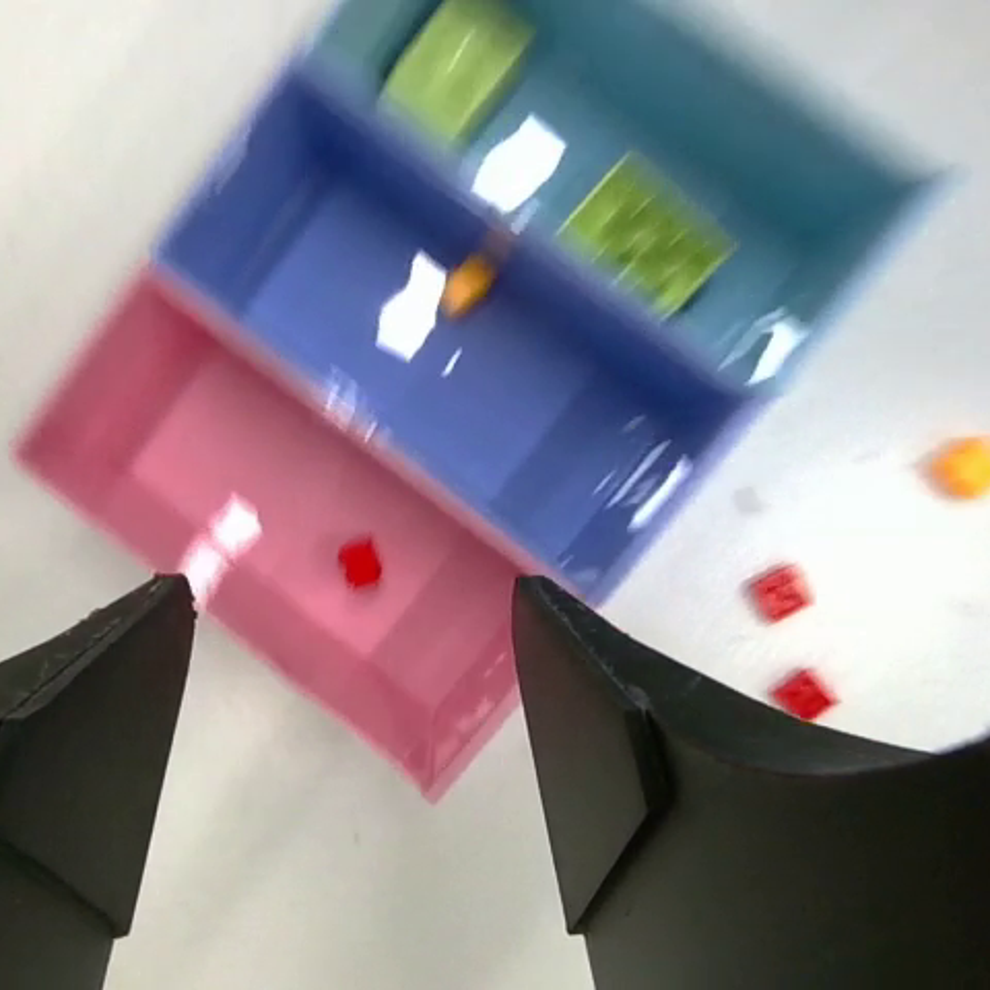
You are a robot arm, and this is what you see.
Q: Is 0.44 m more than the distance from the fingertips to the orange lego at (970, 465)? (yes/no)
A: yes
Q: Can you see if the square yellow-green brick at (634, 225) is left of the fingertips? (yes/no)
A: no
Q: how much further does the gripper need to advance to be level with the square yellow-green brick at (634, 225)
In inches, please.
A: 6.3 in
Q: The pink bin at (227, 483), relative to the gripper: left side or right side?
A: left
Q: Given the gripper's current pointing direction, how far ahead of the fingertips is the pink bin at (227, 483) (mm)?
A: 119 mm
